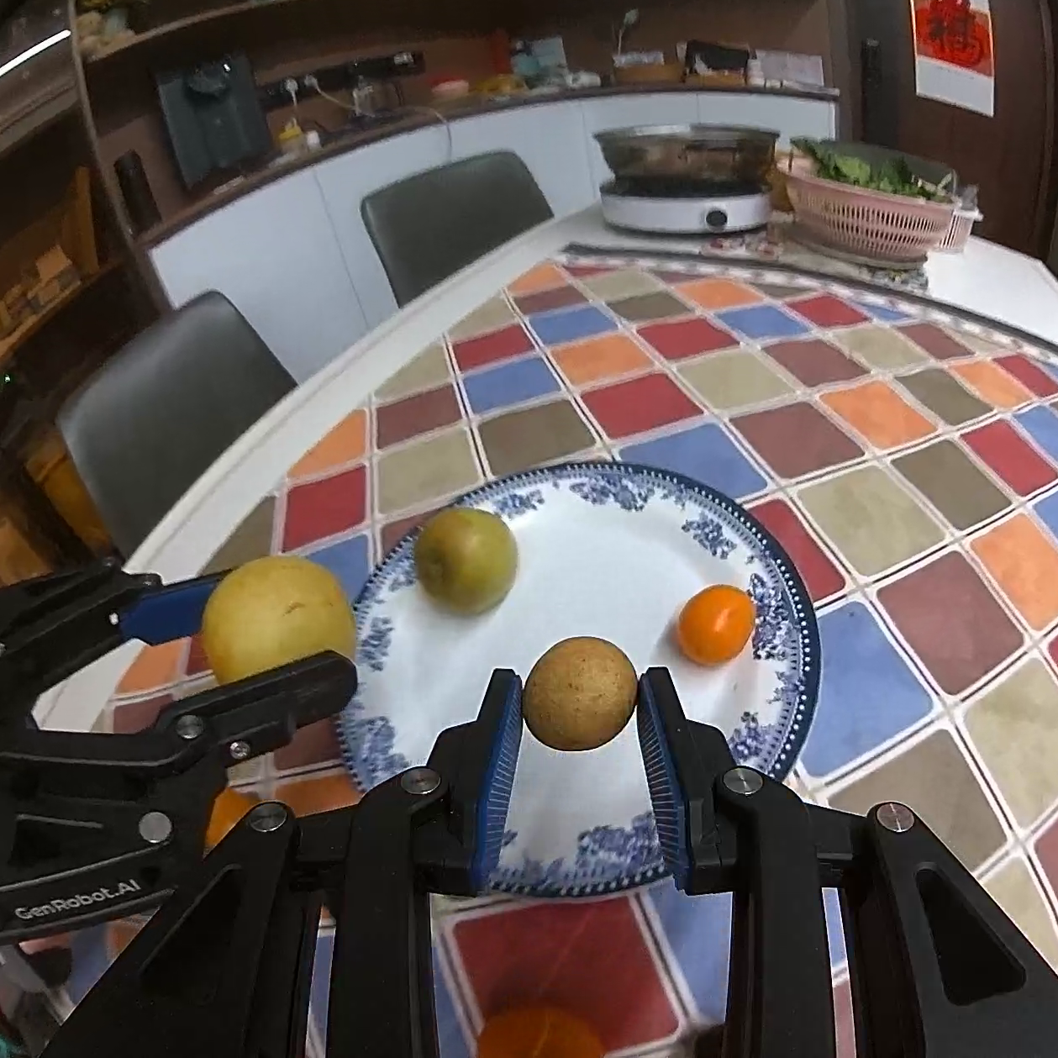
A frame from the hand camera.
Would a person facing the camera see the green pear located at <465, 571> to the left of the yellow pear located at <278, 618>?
Yes
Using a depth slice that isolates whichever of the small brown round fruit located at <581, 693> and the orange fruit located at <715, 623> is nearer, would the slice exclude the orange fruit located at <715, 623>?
Yes
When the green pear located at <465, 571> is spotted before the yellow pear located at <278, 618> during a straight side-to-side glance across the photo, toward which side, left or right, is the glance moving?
Left
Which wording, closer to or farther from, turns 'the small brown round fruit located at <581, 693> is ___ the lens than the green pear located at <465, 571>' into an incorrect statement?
Farther from
